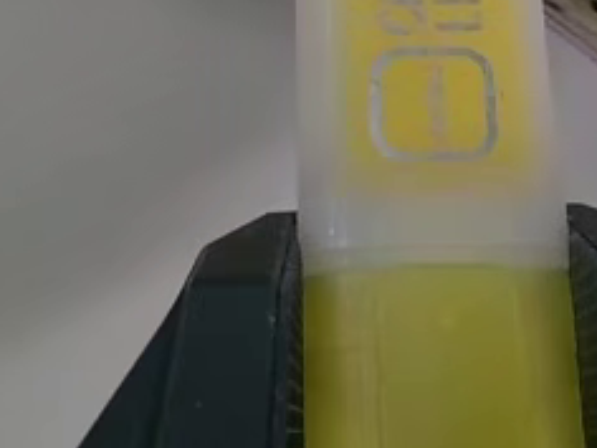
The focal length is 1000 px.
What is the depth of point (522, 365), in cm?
8.4
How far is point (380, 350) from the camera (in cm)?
8.5
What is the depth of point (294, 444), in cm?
7.1
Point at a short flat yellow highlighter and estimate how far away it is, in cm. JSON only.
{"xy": [418, 31], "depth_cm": 9.7}
